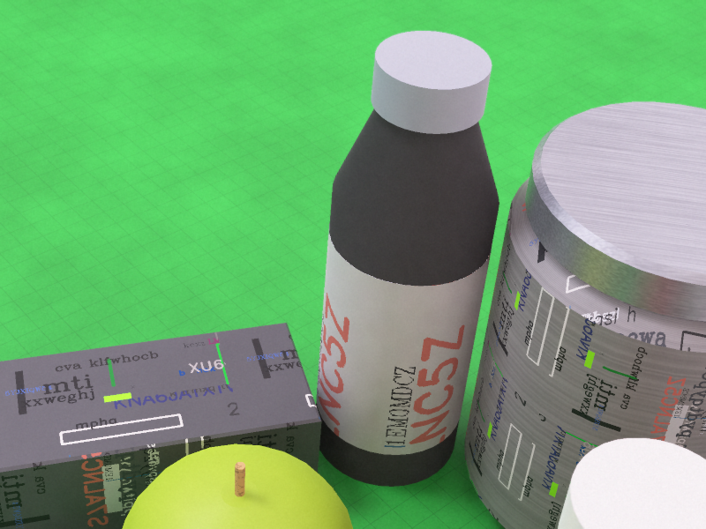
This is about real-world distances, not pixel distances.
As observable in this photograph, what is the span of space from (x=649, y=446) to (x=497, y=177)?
0.31m

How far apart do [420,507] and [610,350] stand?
100 millimetres

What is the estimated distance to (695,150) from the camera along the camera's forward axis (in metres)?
0.32

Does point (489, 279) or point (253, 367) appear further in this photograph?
point (489, 279)

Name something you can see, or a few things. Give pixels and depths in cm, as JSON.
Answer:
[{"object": "bottle", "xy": [407, 263], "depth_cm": 31.5}]

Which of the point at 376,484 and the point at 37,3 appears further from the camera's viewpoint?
the point at 37,3

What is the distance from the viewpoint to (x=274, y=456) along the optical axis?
0.31 meters

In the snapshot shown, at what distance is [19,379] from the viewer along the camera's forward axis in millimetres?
349

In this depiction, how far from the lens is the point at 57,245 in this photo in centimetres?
45.3

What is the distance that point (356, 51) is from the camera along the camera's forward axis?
0.59 m

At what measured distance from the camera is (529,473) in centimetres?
33.6

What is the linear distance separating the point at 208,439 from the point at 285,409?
2.5cm

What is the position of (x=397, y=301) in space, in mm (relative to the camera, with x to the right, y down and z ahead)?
(12, 10, 324)

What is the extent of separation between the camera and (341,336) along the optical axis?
0.34 metres

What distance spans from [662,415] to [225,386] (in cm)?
12.8

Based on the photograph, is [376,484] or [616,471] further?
[376,484]

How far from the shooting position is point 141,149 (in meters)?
0.51

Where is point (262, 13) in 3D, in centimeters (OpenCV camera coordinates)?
(-4.7, -13.0, 61.1)
